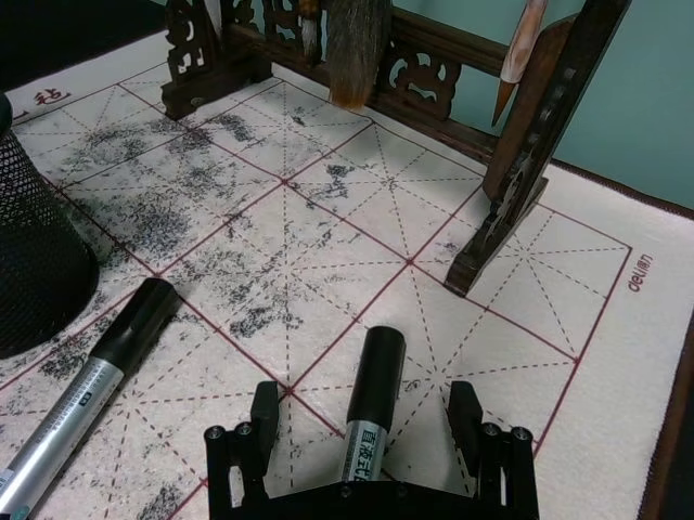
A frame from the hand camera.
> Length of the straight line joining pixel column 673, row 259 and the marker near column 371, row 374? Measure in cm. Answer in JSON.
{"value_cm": 20.5}
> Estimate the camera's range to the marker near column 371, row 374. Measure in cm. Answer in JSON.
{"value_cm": 18.5}
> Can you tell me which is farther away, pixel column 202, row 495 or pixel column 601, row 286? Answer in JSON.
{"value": "pixel column 601, row 286"}
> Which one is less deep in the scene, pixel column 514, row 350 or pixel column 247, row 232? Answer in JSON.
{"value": "pixel column 514, row 350"}
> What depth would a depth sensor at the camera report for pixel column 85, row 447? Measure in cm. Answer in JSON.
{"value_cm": 17.7}
